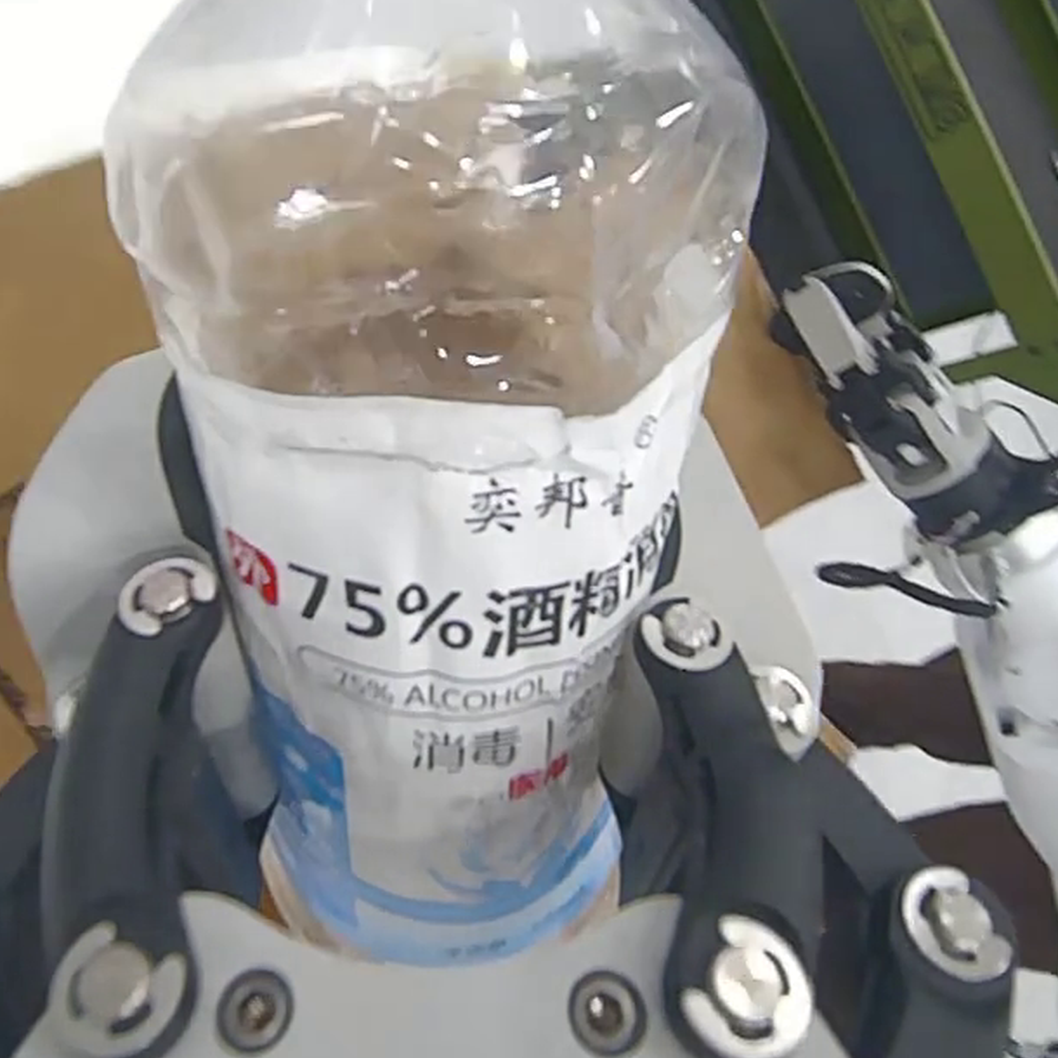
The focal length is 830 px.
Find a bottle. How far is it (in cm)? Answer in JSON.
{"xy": [434, 169], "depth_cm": 6.6}
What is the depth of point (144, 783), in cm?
7.3
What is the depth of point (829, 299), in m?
0.404
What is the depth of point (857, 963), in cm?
6.9
